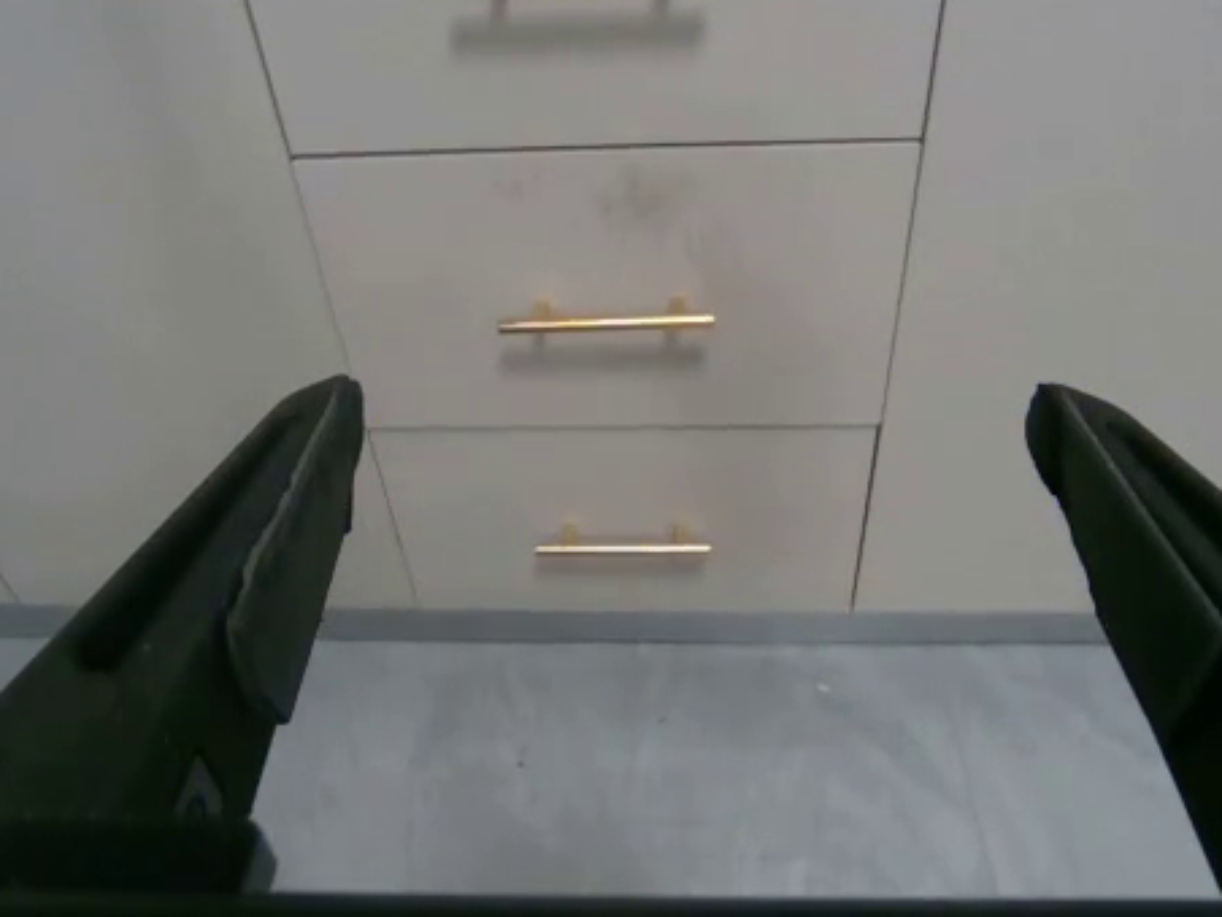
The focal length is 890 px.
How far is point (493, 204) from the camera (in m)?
0.585
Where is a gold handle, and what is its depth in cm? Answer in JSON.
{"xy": [542, 323], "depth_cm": 63.0}
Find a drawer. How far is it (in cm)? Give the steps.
Position in the image: (769, 50)
Edge pixels: (263, 48), (931, 48)
Apparent span = 931 - 263 = 668 px
Real span ≈ 39.5 cm
Depth = focal length · real span / apparent span = 890 · 39.5 / 668 = 52.6 cm
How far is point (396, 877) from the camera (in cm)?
77.5
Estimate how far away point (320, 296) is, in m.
0.640
